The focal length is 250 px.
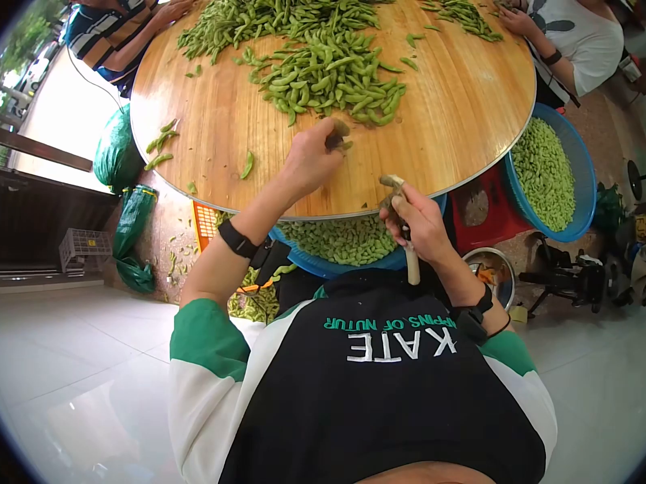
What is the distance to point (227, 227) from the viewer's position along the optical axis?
1.039 ft

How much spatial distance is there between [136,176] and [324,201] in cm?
166.0

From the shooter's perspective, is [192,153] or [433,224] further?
[192,153]

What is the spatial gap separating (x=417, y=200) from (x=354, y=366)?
0.219 meters

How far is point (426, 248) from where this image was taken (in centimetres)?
30.1

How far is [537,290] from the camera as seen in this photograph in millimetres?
1024

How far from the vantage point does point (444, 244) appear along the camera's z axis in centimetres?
29.7

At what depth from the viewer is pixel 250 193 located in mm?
404

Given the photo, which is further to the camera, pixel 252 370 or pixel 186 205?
pixel 186 205

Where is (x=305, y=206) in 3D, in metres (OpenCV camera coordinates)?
(-0.028, -0.057, 0.393)

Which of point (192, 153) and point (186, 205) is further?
point (186, 205)

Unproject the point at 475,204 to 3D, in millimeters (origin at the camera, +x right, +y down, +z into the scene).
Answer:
(768, -185, 1075)

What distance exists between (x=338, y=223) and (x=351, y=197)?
0.208 m

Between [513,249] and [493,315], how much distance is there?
105.3cm

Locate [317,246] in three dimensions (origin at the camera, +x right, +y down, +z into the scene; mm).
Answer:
(-13, 10, 580)

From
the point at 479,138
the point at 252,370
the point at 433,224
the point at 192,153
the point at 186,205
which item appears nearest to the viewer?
the point at 252,370

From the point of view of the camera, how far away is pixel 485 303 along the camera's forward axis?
0.313 m

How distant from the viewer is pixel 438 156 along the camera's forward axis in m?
0.365

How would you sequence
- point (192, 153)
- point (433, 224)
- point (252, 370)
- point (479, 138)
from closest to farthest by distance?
point (252, 370), point (433, 224), point (479, 138), point (192, 153)

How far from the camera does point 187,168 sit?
16.59 inches

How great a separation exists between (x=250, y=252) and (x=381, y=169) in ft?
0.781

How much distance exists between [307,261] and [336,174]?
0.707ft

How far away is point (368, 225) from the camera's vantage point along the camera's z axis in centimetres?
58.0
